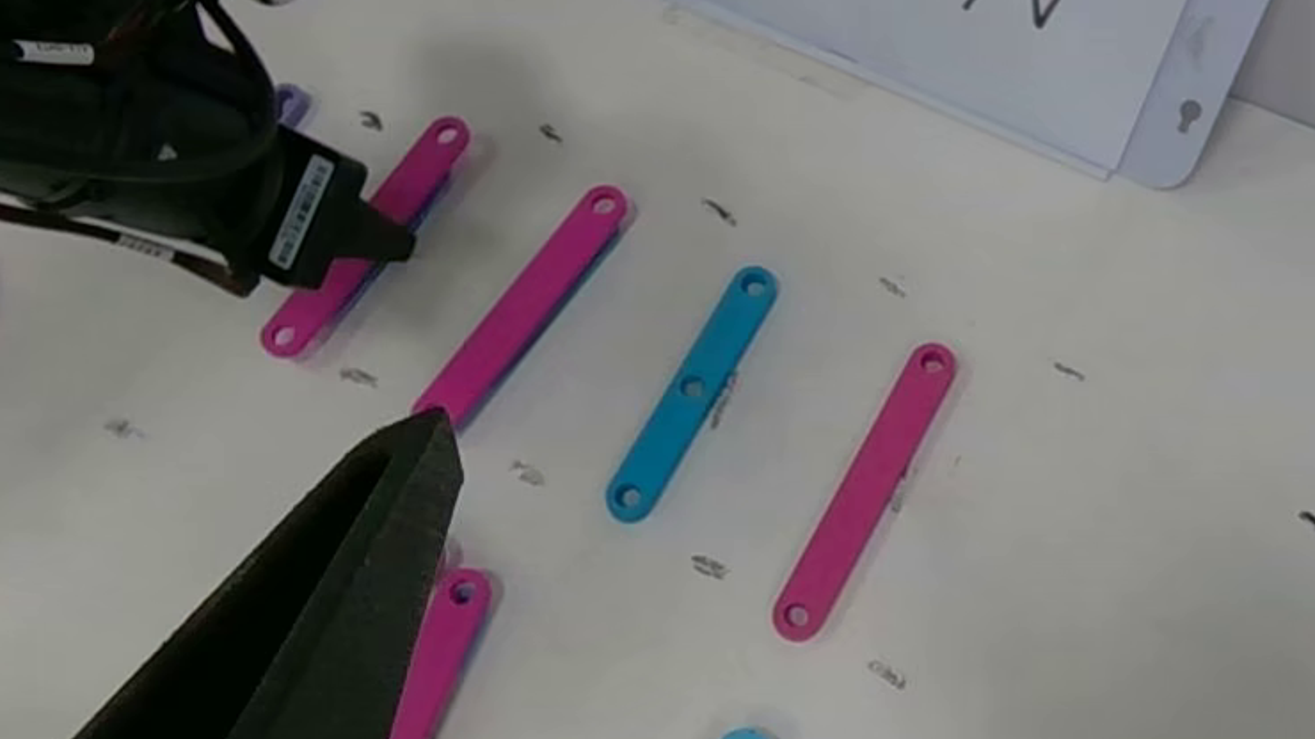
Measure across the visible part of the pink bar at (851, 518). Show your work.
Actual span ≈ 13.0 cm
Edges: (787, 639), (944, 346)
Span in pixels = sqrt((944 - 787)^2 + (639 - 346)^2) = 332 px
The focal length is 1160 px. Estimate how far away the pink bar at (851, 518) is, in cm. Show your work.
Distance from the camera = focal length * actual span / span in pixels = 1160 * 13.0 / 332 = 45.4 cm
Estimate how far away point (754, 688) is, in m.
0.41
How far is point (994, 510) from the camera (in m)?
0.43
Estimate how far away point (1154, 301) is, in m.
0.46
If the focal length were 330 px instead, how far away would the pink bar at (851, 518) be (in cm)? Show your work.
Distance from the camera = focal length * actual span / span in pixels = 330 * 13.0 / 332 = 12.9 cm
